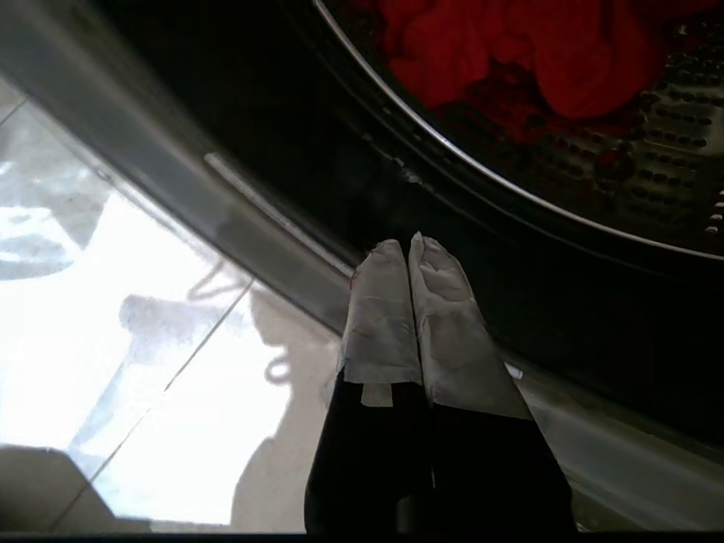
How far is the spot at (39, 247) from me, looking through this camera?
569 mm
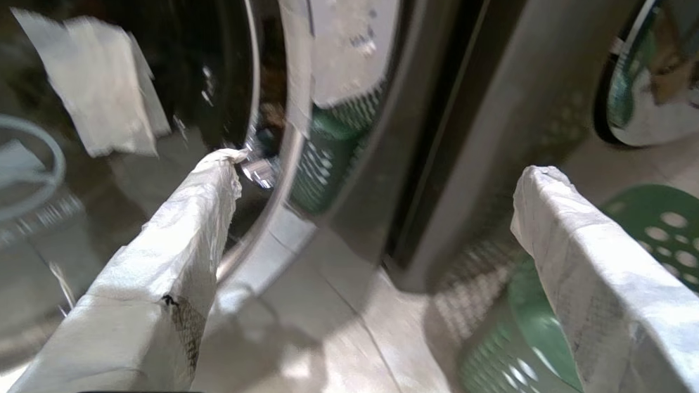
How far is the spot at (282, 380) from me, looking through this camera?
660 mm
